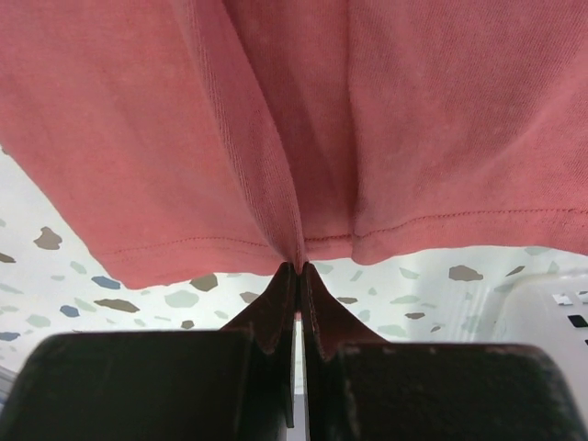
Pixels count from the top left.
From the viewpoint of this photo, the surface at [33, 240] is 180 mm away.
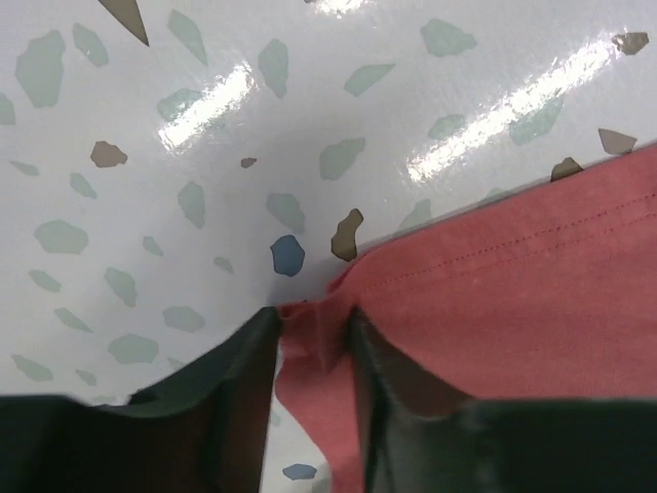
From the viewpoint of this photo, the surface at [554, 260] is 139 mm away.
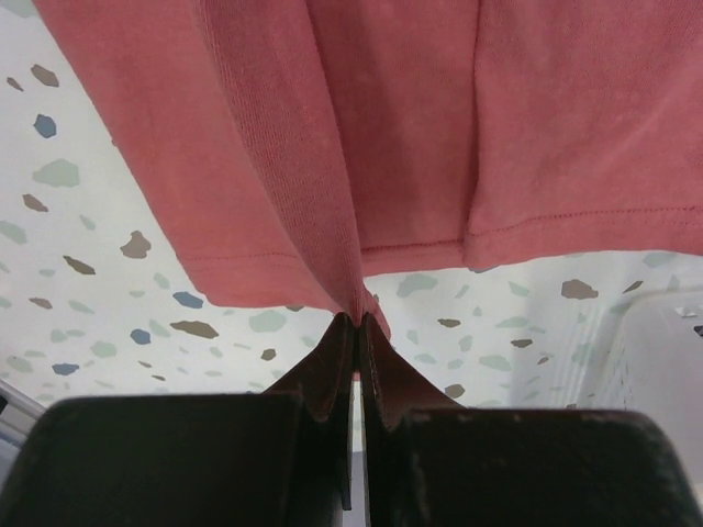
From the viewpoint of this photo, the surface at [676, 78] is 143 mm away.
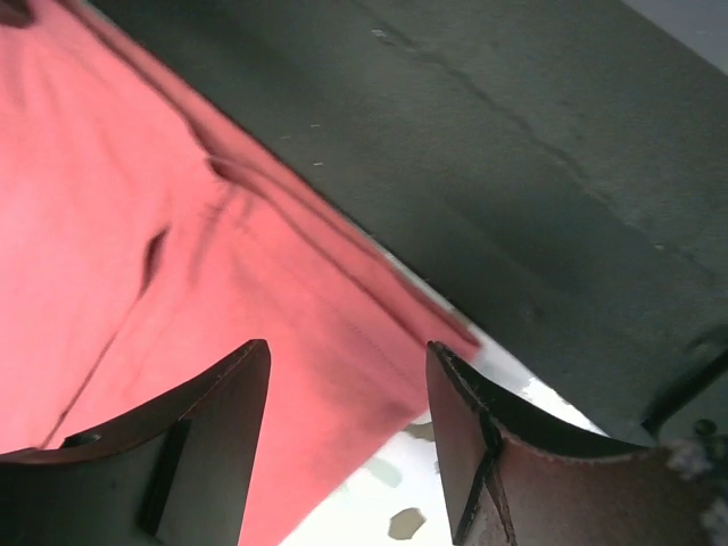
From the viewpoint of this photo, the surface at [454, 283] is 166 mm away.
